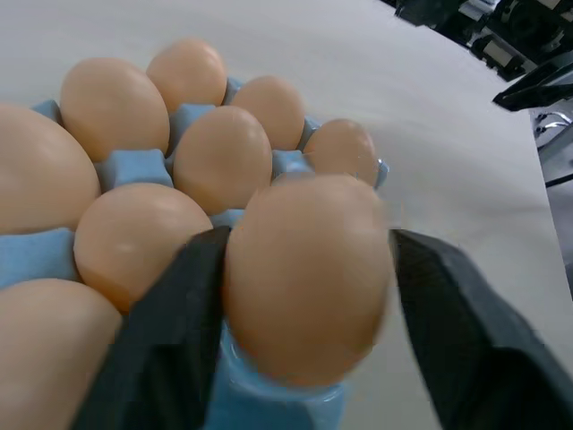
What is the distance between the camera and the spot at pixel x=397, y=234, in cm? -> About 9.1 cm.
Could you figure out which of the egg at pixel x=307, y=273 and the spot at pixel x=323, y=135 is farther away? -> The spot at pixel x=323, y=135.
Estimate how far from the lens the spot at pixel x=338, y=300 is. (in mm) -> About 73 mm.
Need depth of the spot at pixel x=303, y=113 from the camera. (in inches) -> About 7.2 in.
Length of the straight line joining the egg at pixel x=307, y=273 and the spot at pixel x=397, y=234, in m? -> About 0.031 m.
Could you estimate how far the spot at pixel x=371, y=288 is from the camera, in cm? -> About 7.6 cm.
